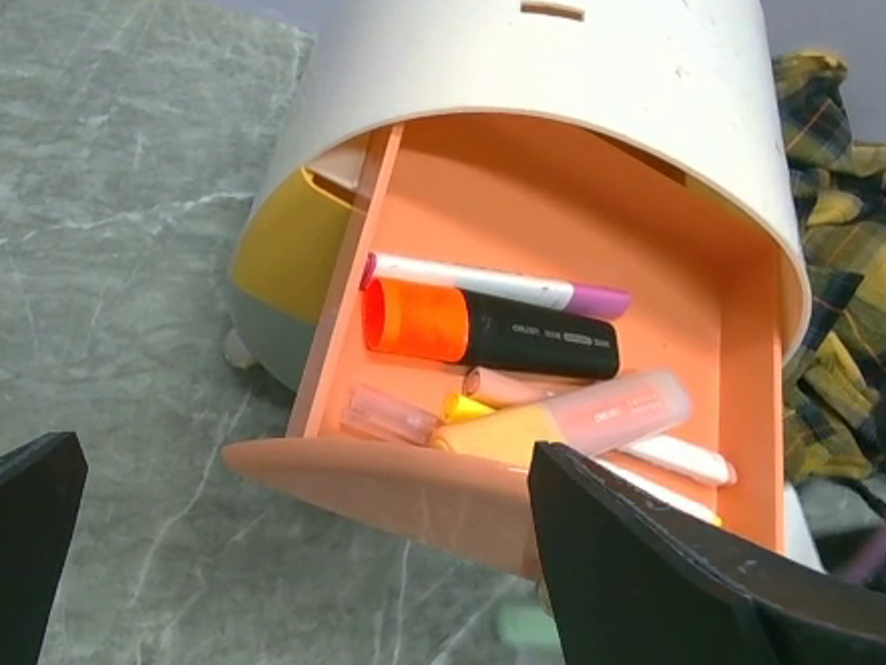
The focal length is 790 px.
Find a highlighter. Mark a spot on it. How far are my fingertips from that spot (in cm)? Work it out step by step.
Where the fingertips would meet: pixel (303, 456), depth ≈ 14.9 cm
Highlighter: pixel (451, 326), depth ≈ 26.5 cm
Forward = object depth − fingertip depth = 26.5 − 14.9 = 11.6 cm
Right of the fingertips ≈ 4.5 cm
Down from the fingertips ≈ -3.0 cm
Total distance = √(forward² + right² + down²) = √(11.6² + 4.5² + (-3.0)²) = 12.8 cm
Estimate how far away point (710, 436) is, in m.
0.321
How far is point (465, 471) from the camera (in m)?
0.209
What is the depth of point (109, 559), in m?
0.374
